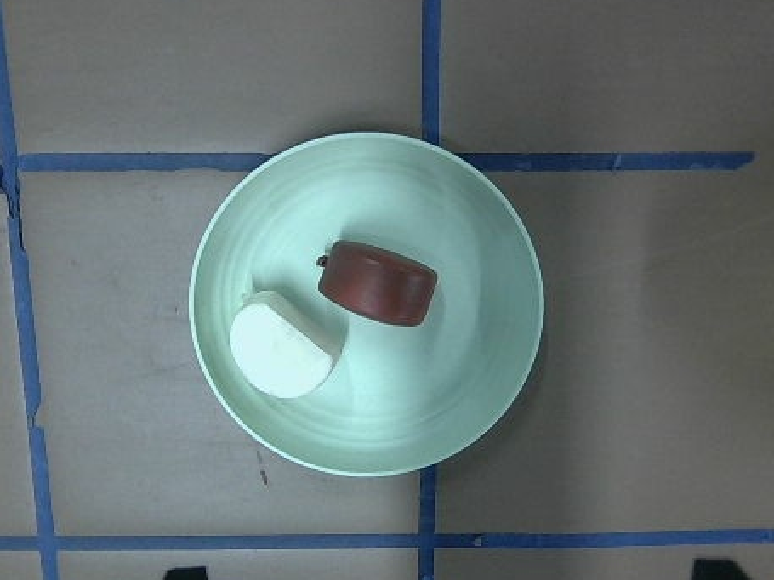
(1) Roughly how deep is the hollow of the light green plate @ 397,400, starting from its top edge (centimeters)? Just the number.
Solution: 2.1
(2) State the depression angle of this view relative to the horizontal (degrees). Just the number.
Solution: 78
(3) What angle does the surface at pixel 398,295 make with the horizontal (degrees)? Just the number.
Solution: 14
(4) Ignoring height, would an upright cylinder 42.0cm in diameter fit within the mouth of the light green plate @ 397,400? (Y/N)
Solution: N.
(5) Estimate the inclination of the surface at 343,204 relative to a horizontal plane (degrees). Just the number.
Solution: 3
